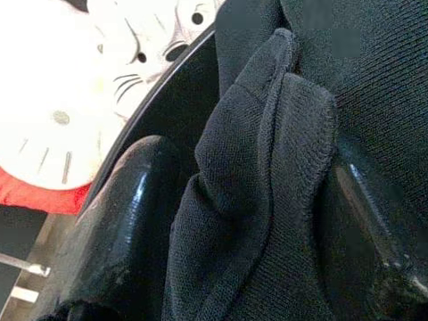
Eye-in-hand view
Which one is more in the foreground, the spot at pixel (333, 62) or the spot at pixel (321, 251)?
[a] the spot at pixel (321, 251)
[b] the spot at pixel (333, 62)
a
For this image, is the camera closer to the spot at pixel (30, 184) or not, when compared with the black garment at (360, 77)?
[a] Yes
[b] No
b
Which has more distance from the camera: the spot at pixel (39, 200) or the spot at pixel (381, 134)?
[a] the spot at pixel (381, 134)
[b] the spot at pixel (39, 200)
b
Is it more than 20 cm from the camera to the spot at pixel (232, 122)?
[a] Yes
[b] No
b
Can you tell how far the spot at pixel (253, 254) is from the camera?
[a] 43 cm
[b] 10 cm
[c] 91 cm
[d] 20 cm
b
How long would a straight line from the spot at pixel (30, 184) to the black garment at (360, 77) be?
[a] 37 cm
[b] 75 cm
b
